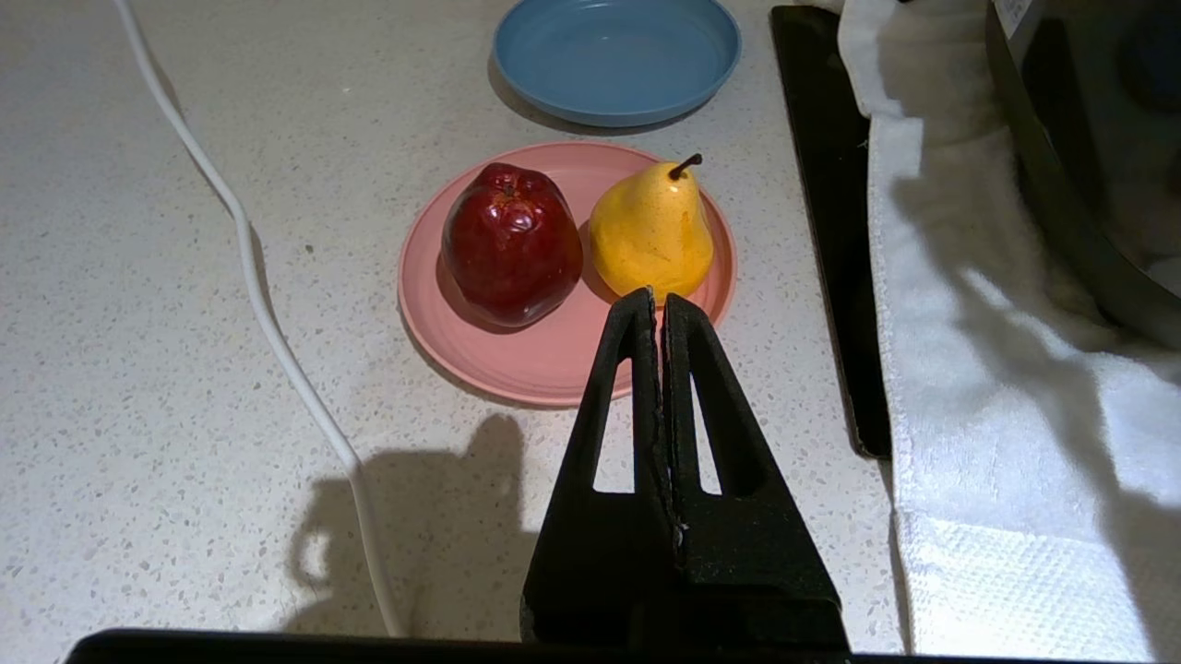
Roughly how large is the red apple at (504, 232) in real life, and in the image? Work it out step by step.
Actual span ≈ 7.2 cm
Edges: (474, 179), (550, 311)
Span in pixels = sqrt((550 - 474)^2 + (311 - 179)^2) = 152 px
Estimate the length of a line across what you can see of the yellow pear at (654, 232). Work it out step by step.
Actual span ≈ 5.8 cm
Edges: (591, 241), (708, 225)
Span in pixels = sqrt((708 - 591)^2 + (241 - 225)^2) = 118 px
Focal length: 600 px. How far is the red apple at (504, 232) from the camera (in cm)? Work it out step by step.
Distance = focal length * actual span / span in pixels = 600 * 7.2 / 152 = 28.4 cm
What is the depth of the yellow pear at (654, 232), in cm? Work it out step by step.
Distance = focal length * actual span / span in pixels = 600 * 5.8 / 118 = 29.5 cm
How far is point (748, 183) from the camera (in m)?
0.39
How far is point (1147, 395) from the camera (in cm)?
29.6
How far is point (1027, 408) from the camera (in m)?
0.29
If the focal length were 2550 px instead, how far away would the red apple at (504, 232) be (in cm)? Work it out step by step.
Distance = focal length * actual span / span in pixels = 2550 * 7.2 / 152 = 120.8 cm
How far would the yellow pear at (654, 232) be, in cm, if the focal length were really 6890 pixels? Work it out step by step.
Distance = focal length * actual span / span in pixels = 6890 * 5.8 / 118 = 338.7 cm
